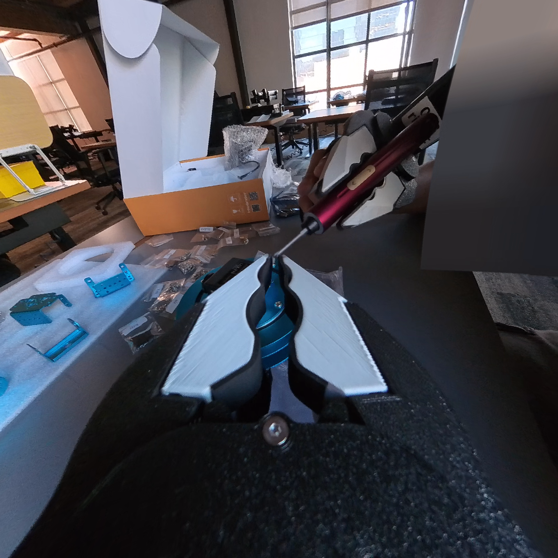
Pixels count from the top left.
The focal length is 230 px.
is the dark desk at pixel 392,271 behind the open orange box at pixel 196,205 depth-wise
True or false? False
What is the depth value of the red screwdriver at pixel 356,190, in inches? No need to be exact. The depth is 7 inches.
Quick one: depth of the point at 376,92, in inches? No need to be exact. Looks like 70 inches.
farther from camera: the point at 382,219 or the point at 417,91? The point at 417,91 is deeper.
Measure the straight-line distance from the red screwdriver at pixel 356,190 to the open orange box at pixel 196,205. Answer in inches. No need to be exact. About 15 inches.
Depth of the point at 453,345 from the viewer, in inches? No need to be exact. Estimated at 9 inches.
